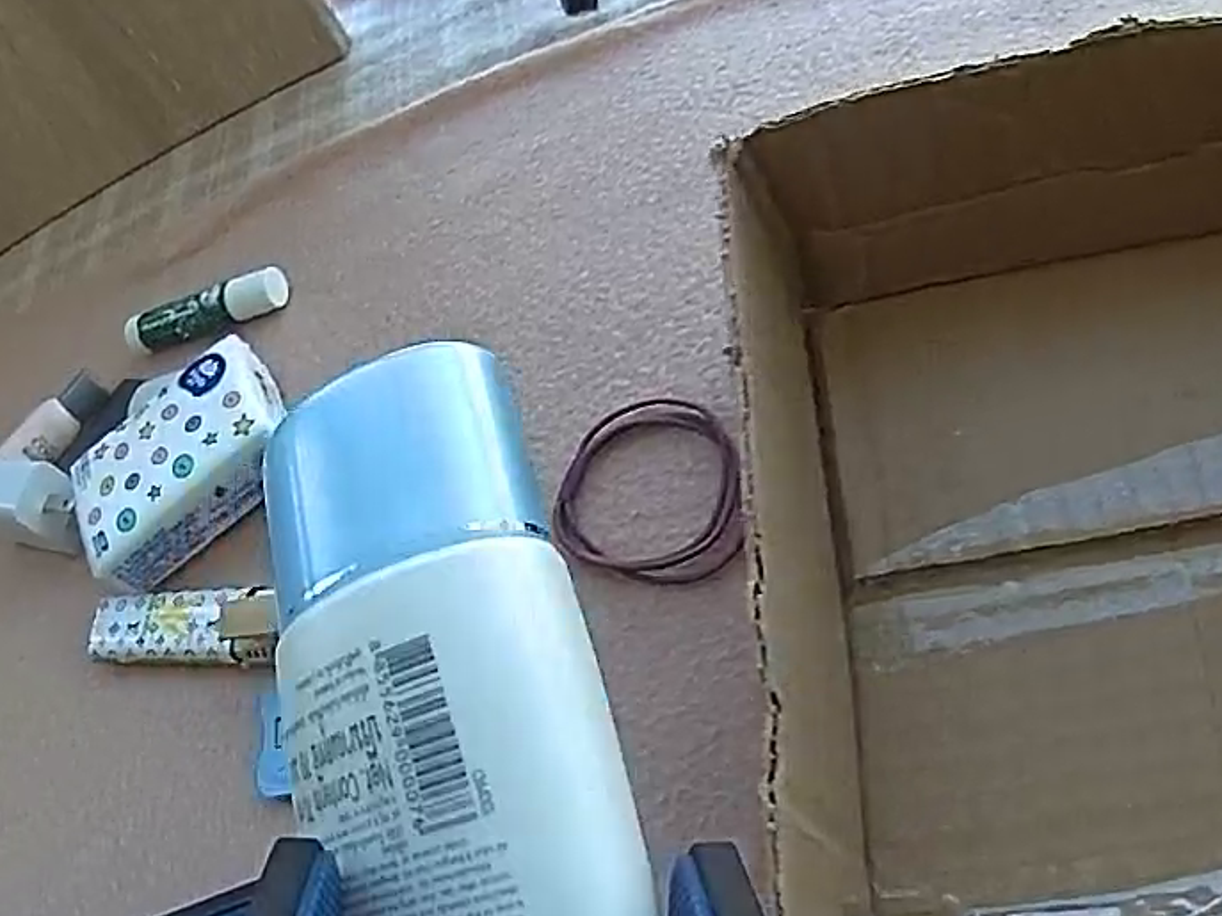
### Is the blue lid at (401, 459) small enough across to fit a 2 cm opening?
no

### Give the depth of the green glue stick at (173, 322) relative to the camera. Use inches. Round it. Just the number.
15

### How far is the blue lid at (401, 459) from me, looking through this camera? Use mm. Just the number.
129

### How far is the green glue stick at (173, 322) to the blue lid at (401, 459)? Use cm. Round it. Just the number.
29

